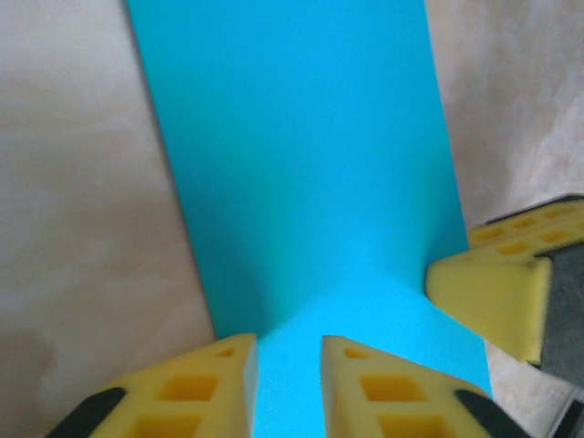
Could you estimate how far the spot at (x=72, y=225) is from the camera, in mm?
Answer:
69 millimeters
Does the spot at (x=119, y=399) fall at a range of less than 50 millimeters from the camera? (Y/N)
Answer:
N
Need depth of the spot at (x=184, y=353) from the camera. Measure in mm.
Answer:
87 millimeters
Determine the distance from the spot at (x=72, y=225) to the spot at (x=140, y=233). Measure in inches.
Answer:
0.5 inches
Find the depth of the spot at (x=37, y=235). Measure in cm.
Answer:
6.5 centimeters
